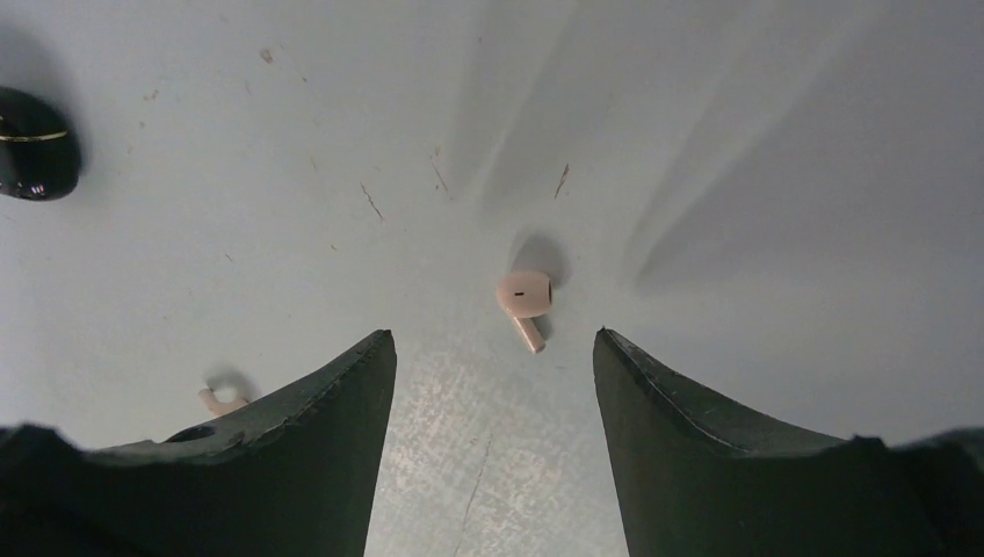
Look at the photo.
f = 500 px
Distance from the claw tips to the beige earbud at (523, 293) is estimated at 23 mm.
